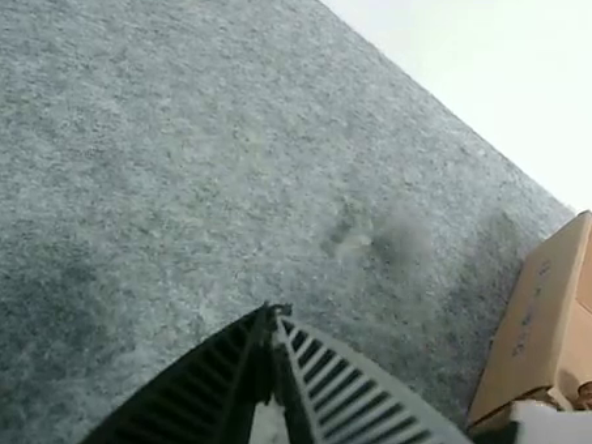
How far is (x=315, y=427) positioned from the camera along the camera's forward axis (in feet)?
0.307

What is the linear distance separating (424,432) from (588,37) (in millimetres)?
380

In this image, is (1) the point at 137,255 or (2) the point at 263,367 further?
(1) the point at 137,255

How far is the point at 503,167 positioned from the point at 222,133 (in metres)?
0.235

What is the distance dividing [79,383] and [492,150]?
35.7 cm

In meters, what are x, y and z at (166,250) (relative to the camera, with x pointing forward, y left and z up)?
(0.246, 0.054, -0.012)

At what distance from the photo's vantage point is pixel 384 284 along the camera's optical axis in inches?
11.64

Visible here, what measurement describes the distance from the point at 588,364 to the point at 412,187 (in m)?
0.143

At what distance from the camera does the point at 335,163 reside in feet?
1.132

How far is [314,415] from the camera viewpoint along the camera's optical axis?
0.316 ft

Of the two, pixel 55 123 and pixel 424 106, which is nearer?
pixel 55 123

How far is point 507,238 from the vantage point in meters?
0.381

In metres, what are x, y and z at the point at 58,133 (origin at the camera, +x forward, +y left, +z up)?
(0.261, 0.104, 0.038)

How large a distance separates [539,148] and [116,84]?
0.992ft

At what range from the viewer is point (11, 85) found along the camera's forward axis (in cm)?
26.7

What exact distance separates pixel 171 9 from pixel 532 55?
24.5 centimetres

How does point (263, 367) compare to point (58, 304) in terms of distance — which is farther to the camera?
point (58, 304)

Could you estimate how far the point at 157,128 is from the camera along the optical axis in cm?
29.3

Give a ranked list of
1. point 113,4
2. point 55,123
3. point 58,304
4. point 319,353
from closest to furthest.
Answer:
1. point 319,353
2. point 58,304
3. point 55,123
4. point 113,4

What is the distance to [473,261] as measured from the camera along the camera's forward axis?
346 mm

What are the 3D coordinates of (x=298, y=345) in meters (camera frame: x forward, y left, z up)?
(0.118, -0.001, -0.025)

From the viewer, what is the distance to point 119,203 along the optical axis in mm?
251

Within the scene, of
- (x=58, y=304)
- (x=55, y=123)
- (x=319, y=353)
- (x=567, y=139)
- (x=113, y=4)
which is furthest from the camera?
(x=567, y=139)
